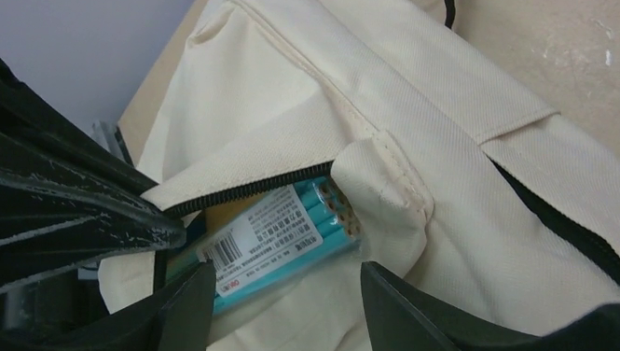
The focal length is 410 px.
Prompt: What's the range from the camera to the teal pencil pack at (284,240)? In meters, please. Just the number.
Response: 0.182

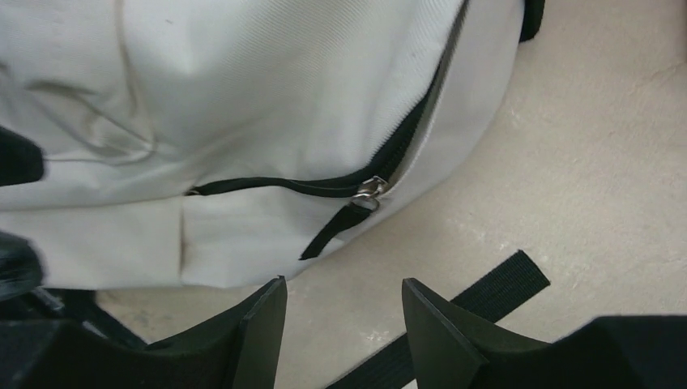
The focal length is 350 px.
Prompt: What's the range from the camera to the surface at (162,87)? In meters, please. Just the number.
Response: 0.152

